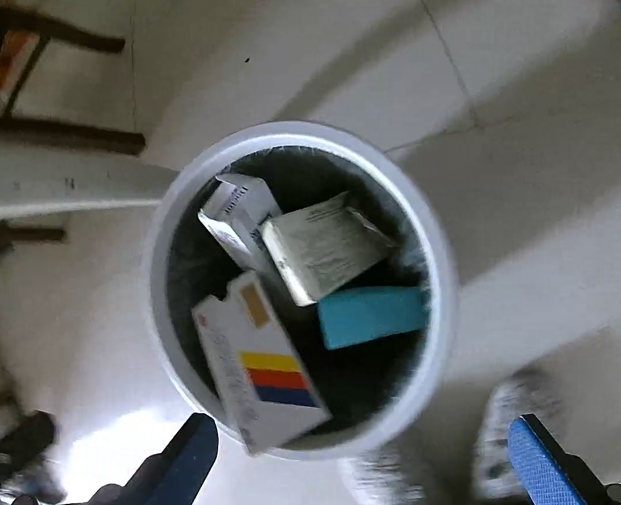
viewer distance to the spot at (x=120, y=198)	37.9 centimeters
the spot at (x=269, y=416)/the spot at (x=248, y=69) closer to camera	the spot at (x=269, y=416)
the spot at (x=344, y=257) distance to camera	28.0 centimeters
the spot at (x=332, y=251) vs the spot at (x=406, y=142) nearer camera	the spot at (x=332, y=251)
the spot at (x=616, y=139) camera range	33.9 centimeters
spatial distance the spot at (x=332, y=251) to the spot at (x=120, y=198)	27.2 centimeters
